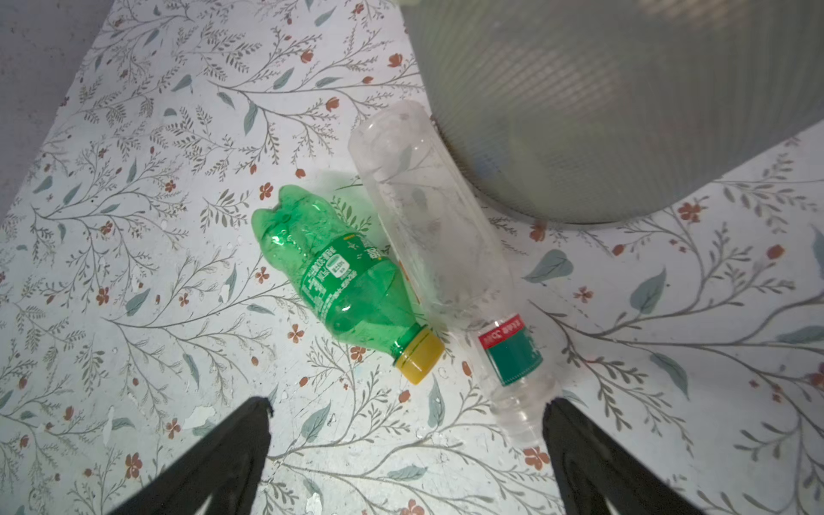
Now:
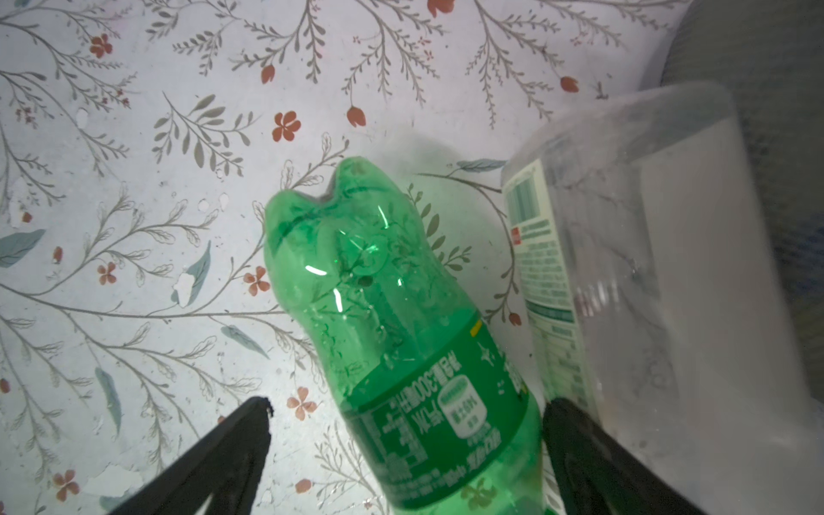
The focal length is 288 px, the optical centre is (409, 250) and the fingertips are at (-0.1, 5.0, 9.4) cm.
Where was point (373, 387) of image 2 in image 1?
[303, 272]
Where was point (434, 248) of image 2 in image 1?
[351, 223]
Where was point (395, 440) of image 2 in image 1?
[314, 290]
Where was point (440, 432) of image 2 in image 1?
[329, 278]
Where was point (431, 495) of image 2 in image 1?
[331, 306]
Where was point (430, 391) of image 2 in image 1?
[322, 263]
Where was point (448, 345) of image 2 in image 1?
[329, 244]
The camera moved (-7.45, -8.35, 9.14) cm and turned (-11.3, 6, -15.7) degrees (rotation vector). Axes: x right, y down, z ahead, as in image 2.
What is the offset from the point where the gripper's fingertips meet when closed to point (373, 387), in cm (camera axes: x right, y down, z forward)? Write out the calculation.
Same point in image 1: (303, 272)
Lens distortion: small
Without the rotation = (303, 272) rotated by (11.3, -6, 15.7) degrees = (271, 180)
Parallax in y = 180 − 387 = -207 px
Pixels from centre = 180 − 250 = -70 px
Depth = (focal length × move down − pixels from centre × move ahead) / parallax = (288 × (-8.35) − (-70) × 9.14) / (-207) = (-2404.8 − (-639.8)) / (-207) = -1765 / (-207) = 8.5 cm
Right of the camera ≈ -1.1 cm
Down from the camera ≈ 3.8 cm
From the fingertips = (right, down, depth) − fingertips = (-1.1, 3.8, 8.5) − (-0.1, 5.0, 9.4) = (-1.0, -1.2, -0.9) cm
Would closing now pinch that exact spot? maybe
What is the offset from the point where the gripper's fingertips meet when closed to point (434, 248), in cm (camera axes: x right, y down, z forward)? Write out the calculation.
Same point in image 1: (351, 223)
Lens distortion: small
Without the rotation = (351, 223) rotated by (11.3, -6, 15.7) degrees = (334, 143)
Parallax in y = 143 − 248 = -105 px
Pixels from centre = 143 − 250 = -107 px
Depth = (focal length × move down − pixels from centre × move ahead) / parallax = (288 × (-8.35) − (-107) × 9.14) / (-105) = (-2404.8 − (-977.98)) / (-105) = -1426.82 / (-105) = 13.6 cm
Right of the camera = (x − centre x) × depth / focal length = (434 − 409) × 13.6 / 288 = 1.2 cm
Down from the camera = (y − centre y) × depth / focal length = (248 − 250) × 13.6 / 288 = -0.1 cm
From the fingertips = (right, down, depth) − fingertips = (1.2, -0.1, 13.6) − (-0.1, 5.0, 9.4) = (1.3, -5.1, 4.2) cm
Would closing now pinch that exact spot? no
